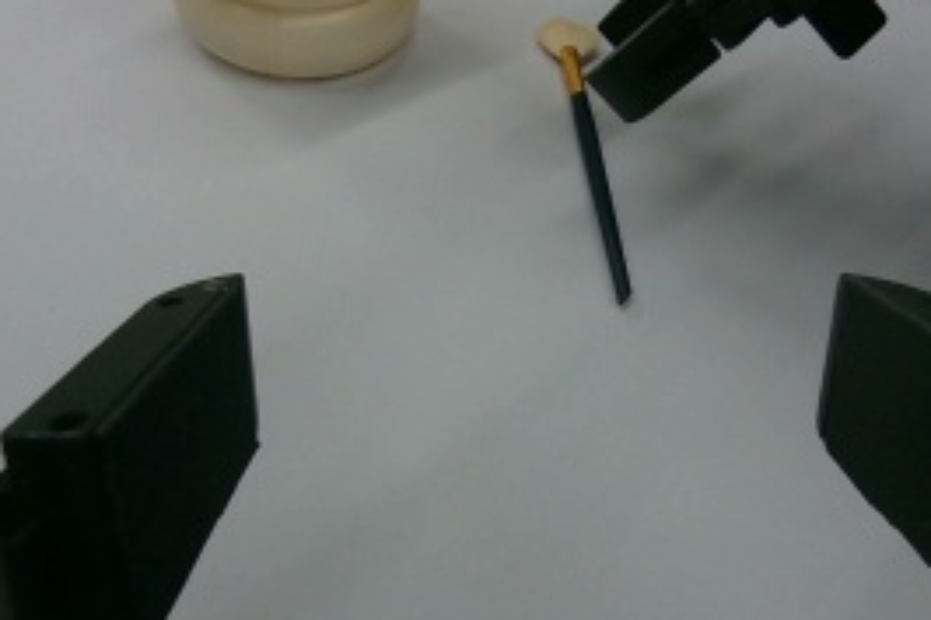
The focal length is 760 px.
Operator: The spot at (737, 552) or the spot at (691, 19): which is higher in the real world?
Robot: spot at (691, 19)
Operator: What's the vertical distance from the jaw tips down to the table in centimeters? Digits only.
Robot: 10.8
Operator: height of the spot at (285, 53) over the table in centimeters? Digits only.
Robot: 1.8
